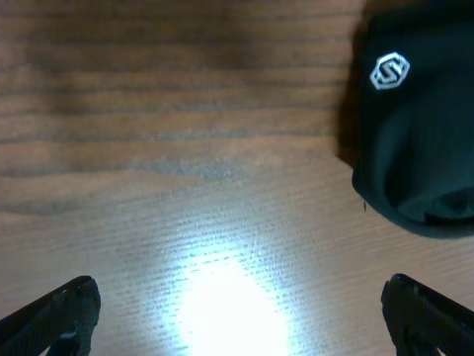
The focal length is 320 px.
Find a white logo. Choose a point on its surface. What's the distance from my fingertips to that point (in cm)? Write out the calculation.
Where the fingertips would meet: at (239, 292), depth ≈ 9.5 cm
White logo: at (392, 67), depth ≈ 16.3 cm
Ahead = object depth - fingertip depth = 16.3 - 9.5 = 6.8 cm
Right of the fingertips ≈ 7.8 cm
Down from the fingertips ≈ -9.0 cm
Straight-line distance = sqrt(ahead^2 + right^2 + down^2) = sqrt(6.8^2 + 7.8^2 + (-9.0)^2) = 13.7 cm
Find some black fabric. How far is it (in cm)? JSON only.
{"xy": [455, 169], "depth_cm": 14.9}
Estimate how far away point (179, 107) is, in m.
0.163
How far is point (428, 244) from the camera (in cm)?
21.6
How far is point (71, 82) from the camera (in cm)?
15.0
